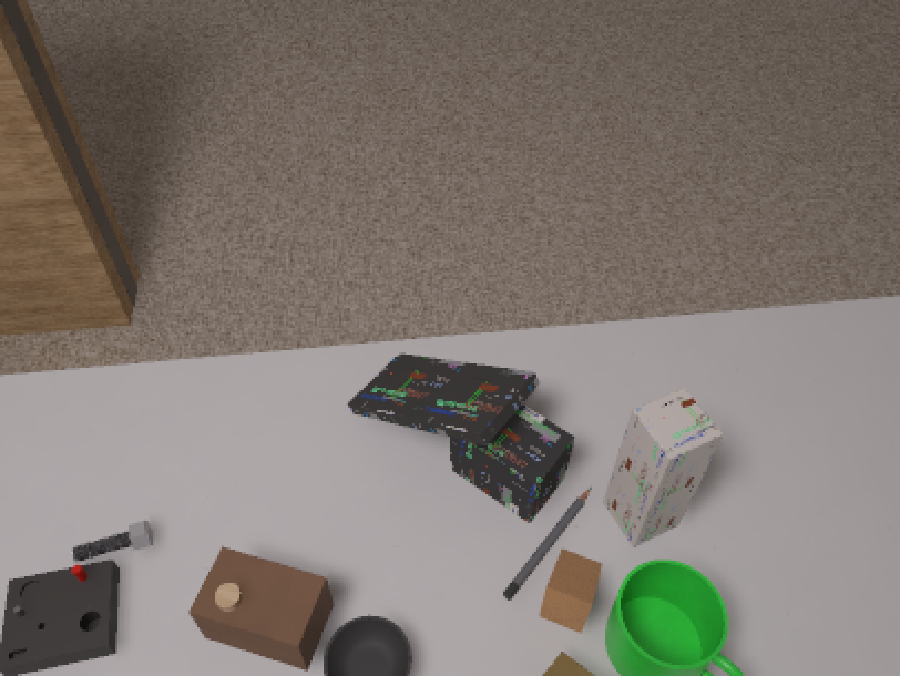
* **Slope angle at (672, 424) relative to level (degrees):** 0 degrees
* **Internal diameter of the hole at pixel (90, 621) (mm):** 18 mm
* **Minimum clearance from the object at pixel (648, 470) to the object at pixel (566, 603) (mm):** 36 mm
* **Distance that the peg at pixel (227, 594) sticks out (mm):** 10 mm
